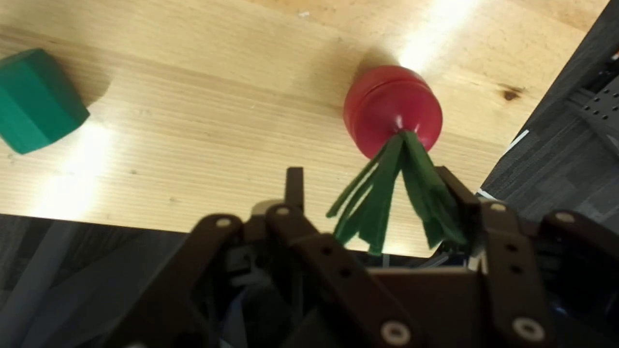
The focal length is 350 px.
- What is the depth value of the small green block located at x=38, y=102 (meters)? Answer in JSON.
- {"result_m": 0.162}
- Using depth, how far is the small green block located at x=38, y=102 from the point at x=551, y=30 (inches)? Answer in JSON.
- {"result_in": 11.3}
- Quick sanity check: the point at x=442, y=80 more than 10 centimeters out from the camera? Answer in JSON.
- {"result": true}
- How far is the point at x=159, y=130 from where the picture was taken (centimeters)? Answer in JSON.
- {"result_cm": 21.4}
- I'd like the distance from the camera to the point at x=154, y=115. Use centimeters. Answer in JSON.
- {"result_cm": 20.9}
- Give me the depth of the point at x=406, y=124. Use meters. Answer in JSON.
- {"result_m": 0.186}
